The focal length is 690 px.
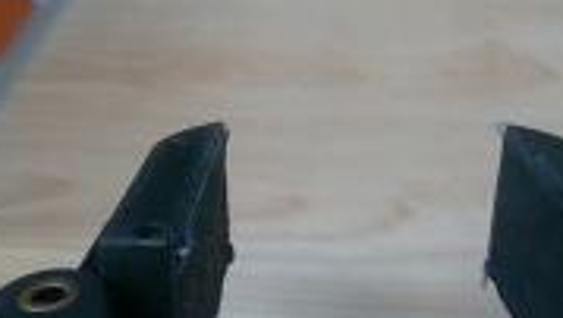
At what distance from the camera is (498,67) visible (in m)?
0.242

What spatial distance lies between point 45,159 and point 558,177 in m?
0.203

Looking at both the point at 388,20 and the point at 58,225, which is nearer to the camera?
the point at 58,225

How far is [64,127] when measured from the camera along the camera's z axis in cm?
25.7

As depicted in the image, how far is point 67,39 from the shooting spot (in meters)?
0.293

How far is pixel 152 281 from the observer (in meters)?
0.072

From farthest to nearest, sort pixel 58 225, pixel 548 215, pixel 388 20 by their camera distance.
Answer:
1. pixel 388 20
2. pixel 58 225
3. pixel 548 215

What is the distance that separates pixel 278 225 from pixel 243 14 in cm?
10.9

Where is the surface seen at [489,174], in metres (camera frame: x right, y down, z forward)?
(0.065, 0.005, 0.213)

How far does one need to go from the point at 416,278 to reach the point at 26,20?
0.193 meters

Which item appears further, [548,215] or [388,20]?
[388,20]

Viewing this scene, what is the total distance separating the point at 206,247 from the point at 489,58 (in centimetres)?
18.7

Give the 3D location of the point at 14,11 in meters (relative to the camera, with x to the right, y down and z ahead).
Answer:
(-0.108, -0.060, 0.277)

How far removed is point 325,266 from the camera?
20.2cm

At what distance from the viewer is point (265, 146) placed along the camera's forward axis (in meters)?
0.235

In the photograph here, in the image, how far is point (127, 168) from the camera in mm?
239

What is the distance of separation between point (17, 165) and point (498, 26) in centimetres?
18.5

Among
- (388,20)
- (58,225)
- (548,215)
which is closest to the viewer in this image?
(548,215)

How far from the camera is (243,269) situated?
0.205 m

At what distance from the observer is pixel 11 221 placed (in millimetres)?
231

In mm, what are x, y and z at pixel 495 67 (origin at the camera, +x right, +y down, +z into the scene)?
(77, -33, 243)

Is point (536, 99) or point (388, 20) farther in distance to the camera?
point (388, 20)

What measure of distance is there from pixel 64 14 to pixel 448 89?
173 mm
